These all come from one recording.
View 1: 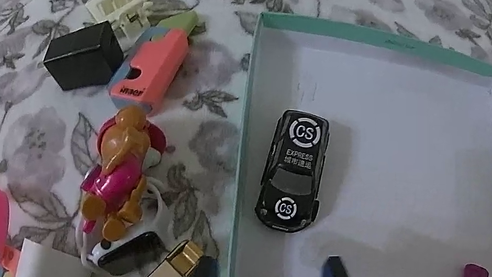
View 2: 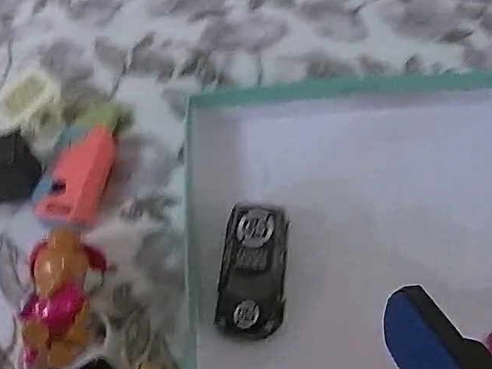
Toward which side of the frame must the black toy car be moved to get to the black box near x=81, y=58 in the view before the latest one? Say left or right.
left

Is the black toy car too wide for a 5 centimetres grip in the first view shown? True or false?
false

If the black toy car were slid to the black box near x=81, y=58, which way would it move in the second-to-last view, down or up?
up

